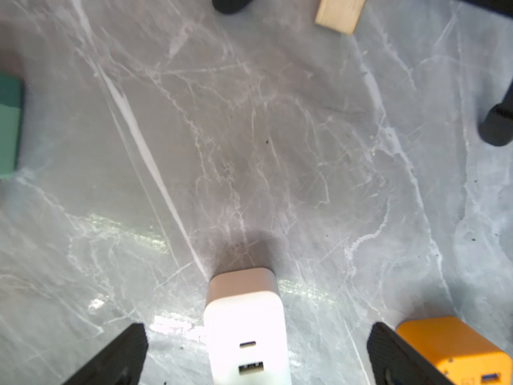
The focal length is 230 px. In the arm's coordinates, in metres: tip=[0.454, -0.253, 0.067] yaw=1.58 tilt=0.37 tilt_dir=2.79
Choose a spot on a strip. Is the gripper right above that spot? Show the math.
Strip: pixel (243, 315)
Where the gripper would land: (254, 309)
Gap right in the picture ~ -0.005 m
Gap up in the picture ~ -0.003 m
Picture right, in the arm's axes = (cos(yaw), sin(yaw)) = (cos(1.58), sin(1.58)) = (-0.009, 1.000)
Picture up, in the arm's axes = (-sin(yaw), cos(yaw)) = (-1.000, -0.009)
Move = gap right * picture right + gap up * picture up = -0.005 * (-0.009, 1.000) + (-0.003) * (-1.000, -0.009) = (0.003, -0.005) m
New position = tip + move = (0.454, -0.253) + (0.003, -0.005) = (0.457, -0.258) m
Distance to move = sqrt(0.003**2 + (-0.005)**2) = 0.006 m
Lined up (within 0.02 m)? 0.006 < 0.02, so yes
